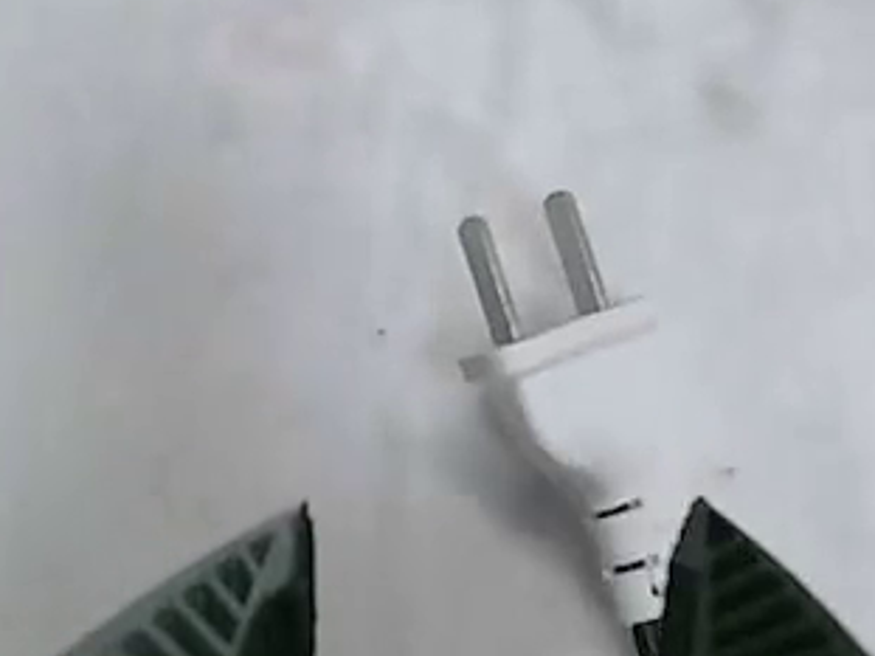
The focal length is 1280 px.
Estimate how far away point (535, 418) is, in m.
0.140
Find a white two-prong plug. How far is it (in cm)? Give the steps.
Position in the image: (572, 387)
Opposite edges: (515, 448), (650, 361)
Apparent size = sqrt((650 - 515)^2 + (448 - 361)^2) = 161 px
Physical size: about 1.8 cm
Depth = focal length * physical size / apparent size = 1280 * 1.8 / 161 = 14.3 cm
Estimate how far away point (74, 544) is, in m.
0.177
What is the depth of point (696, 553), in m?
0.120
